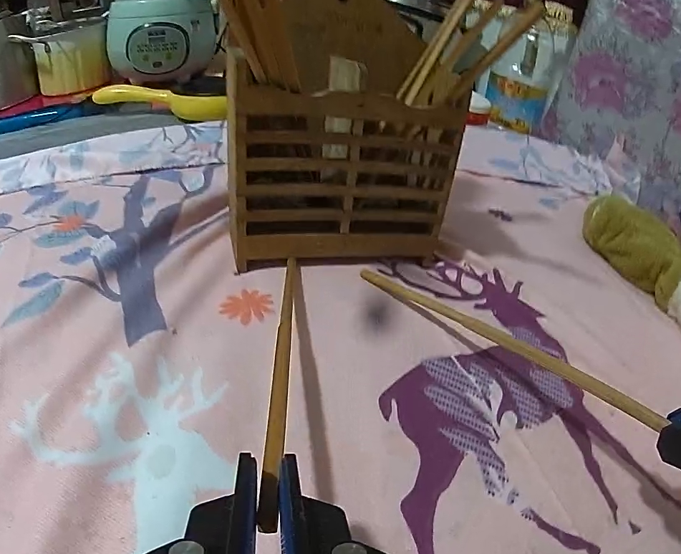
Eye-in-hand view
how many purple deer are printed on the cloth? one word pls One
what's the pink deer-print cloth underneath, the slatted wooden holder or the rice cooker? the slatted wooden holder
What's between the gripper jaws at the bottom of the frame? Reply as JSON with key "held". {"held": "wooden chopstick"}
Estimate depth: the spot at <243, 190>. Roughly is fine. 25 centimetres
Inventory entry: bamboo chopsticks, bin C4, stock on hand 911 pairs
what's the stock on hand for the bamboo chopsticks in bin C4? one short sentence The stock on hand is 911 pairs.
